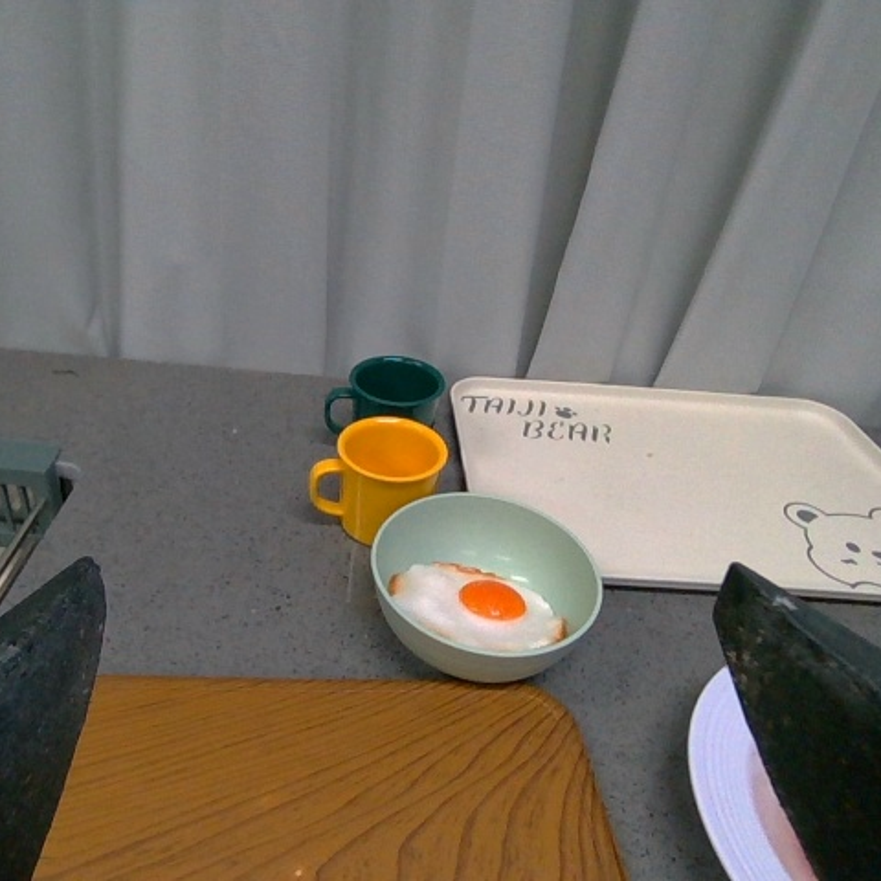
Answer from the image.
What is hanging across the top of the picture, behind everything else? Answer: A light grey curtain
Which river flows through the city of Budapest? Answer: The Danube flows through Budapest.
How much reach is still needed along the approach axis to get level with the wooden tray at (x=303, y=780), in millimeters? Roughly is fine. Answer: About 151 millimeters.
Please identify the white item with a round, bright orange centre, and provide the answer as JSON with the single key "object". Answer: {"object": "fried egg"}
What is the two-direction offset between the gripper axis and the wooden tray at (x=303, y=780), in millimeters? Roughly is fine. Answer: 26 millimeters left and 253 millimeters down, roughly.
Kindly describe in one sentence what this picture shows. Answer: Two dark gripper fingers frame a grey speckled surface holding a green mug, a yellow mug, a pale green bowl with a fried egg, a cream tray with a bear drawing, a brown wood-grain board and a partly visible white plate, with a grey curtain behind.
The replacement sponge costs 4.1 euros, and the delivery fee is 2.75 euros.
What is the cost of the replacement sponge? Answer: The replacement sponge costs 4.1 euros.
